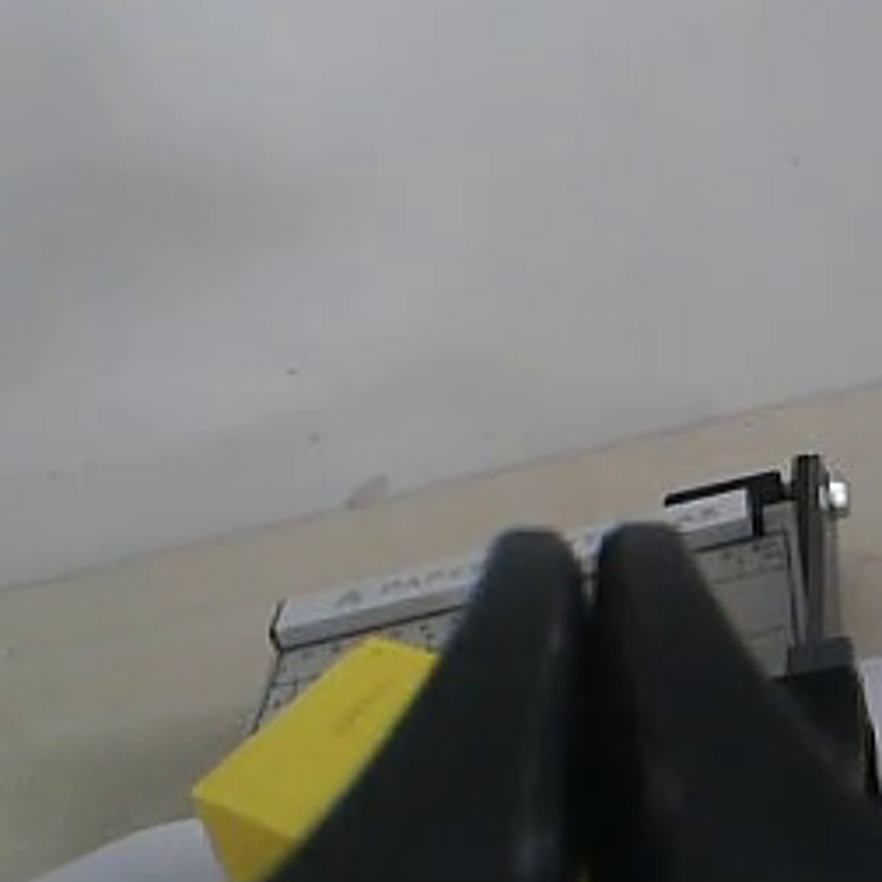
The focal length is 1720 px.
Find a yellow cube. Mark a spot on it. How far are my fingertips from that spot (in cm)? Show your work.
Where the fingertips would meet: at (589, 647), depth ≈ 12.0 cm
Yellow cube: at (278, 785), depth ≈ 39.4 cm
Ahead = object depth - fingertip depth = 39.4 - 12.0 = 27.4 cm
Right of the fingertips ≈ -7.2 cm
Down from the fingertips ≈ 10.4 cm
Distance = √(ahead² + right² + down²) = √(27.4² + (-7.2)² + 10.4²) = 30.2 cm
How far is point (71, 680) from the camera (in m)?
0.674
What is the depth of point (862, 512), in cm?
61.2
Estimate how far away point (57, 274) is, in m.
0.703
